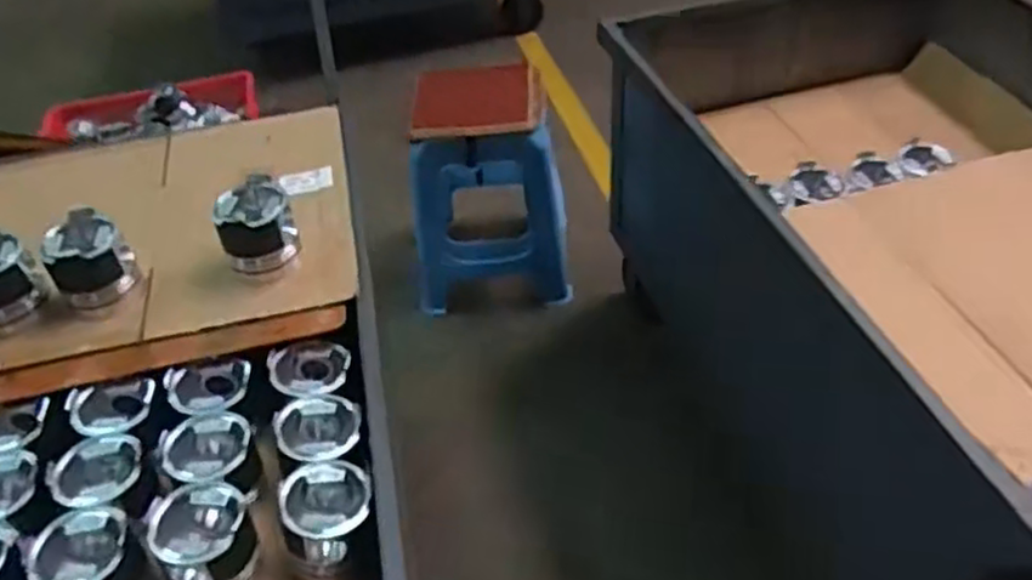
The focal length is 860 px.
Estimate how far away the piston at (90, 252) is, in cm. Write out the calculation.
Endpoints: (66, 214), (122, 297)
True span ≈ 13.1 cm
Apparent span = sqrt((122 - 66)^2 + (297 - 214)^2) = 100 px
Distance = focal length * true span / apparent span = 860 * 13.1 / 100 = 112.7 cm
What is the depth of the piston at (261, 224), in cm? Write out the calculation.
Endpoints: (247, 177), (282, 266)
True span ≈ 12.7 cm
Apparent span = sqrt((282 - 247)^2 + (266 - 177)^2) = 96 px
Distance = focal length * true span / apparent span = 860 * 12.7 / 96 = 113.8 cm
